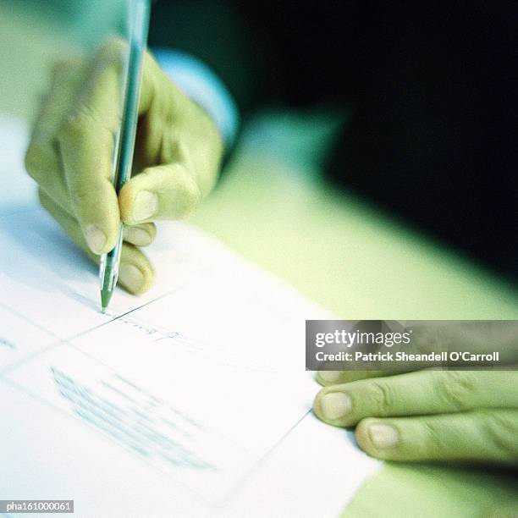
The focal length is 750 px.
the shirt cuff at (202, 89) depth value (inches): 14.2
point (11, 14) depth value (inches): 15.7
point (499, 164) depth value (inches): 14.8
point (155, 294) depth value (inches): 9.6
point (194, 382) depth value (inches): 8.3
